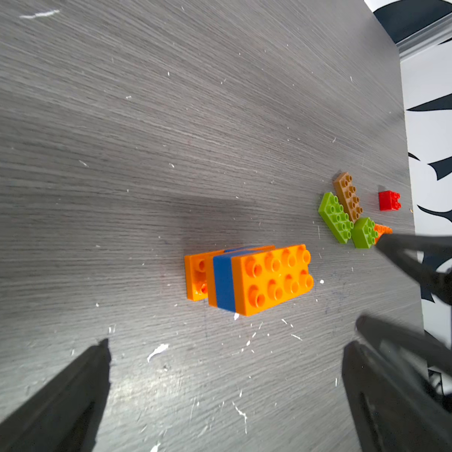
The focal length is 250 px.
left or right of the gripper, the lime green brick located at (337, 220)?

Pretty sure it's right.

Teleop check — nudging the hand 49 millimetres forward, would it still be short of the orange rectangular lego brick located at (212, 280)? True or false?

True

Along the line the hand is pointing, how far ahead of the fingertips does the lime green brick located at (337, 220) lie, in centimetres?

About 22.6 centimetres, forward only.

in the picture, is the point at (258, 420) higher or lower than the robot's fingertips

In the picture, the point at (258, 420) appears lower than the robot's fingertips.

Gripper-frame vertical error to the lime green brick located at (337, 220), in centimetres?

Shift 6.0 centimetres down.

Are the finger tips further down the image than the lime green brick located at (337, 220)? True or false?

True.

